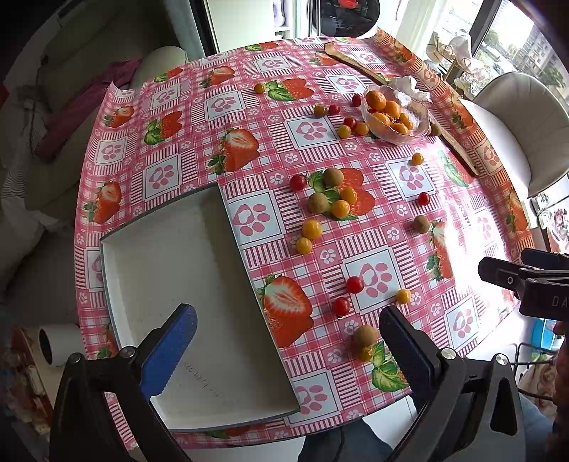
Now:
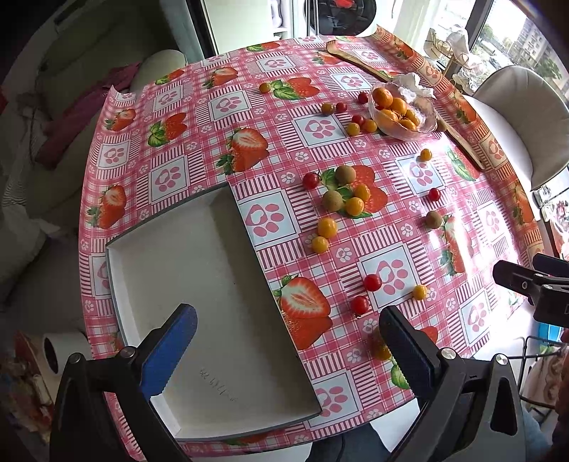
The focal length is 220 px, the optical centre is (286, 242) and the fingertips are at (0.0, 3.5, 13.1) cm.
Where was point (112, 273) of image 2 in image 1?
[106, 267]
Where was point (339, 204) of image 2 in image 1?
[325, 206]
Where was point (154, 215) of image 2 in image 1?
[147, 211]
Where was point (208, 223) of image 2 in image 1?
[198, 221]
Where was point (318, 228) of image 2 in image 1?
[303, 229]
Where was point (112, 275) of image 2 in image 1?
[106, 269]
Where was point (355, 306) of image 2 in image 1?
[337, 307]
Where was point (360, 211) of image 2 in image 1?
[345, 214]
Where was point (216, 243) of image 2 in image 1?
[204, 241]
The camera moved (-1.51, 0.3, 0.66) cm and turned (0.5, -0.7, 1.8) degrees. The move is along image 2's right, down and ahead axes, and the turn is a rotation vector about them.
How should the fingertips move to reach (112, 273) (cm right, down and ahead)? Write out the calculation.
Same point in image 1: (106, 267)
Lens distortion: too large to triangulate
Depth ≈ 23.4 cm
Right of the camera ≈ -24.2 cm
Down from the camera ≈ 4.3 cm
From the fingertips = (right, down, depth) - fingertips = (-24.2, 4.3, 23.4) - (0.0, 3.5, 13.1) = (-24.2, 0.8, 10.3) cm
Is that point where the fingertips would close? no
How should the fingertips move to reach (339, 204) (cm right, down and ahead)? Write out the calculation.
Same point in image 1: (325, 206)
Lens distortion: too large to triangulate
Depth ≈ 25.8 cm
Right of the camera ≈ 6.4 cm
Down from the camera ≈ -4.7 cm
From the fingertips = (right, down, depth) - fingertips = (6.4, -4.7, 25.8) - (0.0, 3.5, 13.1) = (6.4, -8.2, 12.7) cm
Is that point where the fingertips would close? no
